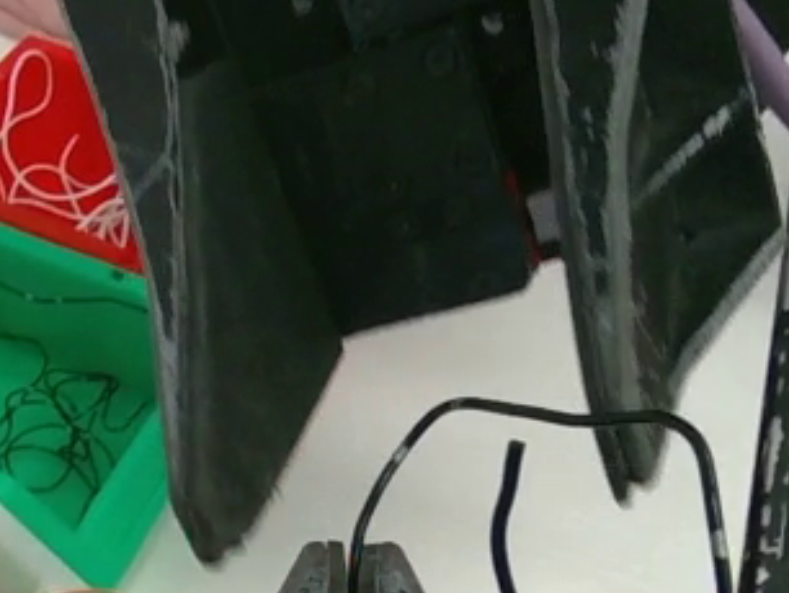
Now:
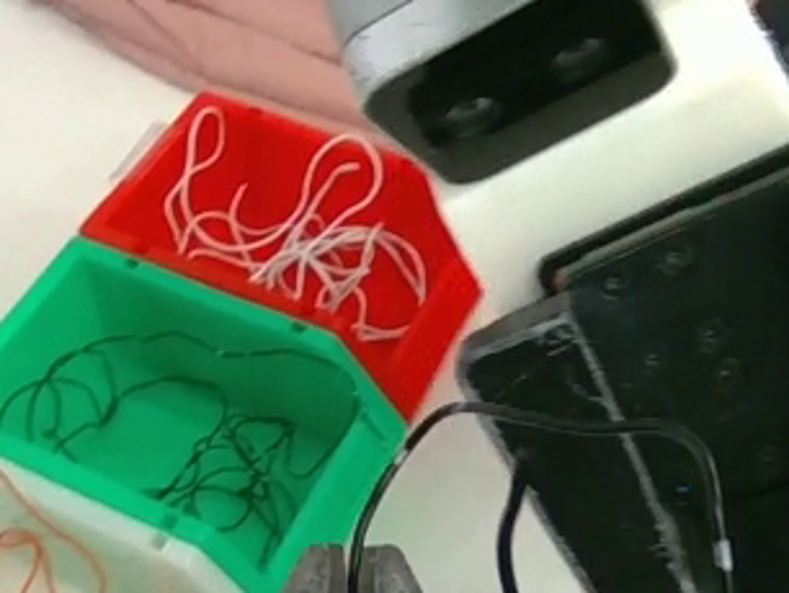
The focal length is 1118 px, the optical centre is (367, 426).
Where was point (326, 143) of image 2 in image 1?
hidden
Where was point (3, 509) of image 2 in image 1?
out of view
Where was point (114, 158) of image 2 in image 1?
out of view
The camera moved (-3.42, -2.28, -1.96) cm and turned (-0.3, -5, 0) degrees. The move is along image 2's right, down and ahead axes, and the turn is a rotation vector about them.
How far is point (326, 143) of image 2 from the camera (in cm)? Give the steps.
Same point in image 1: hidden, so can't triangulate
Depth by eye ≈ 57.6 cm
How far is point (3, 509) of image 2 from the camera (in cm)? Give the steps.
Same point in image 1: out of view, so can't triangulate
Depth by eye ≈ 47.0 cm
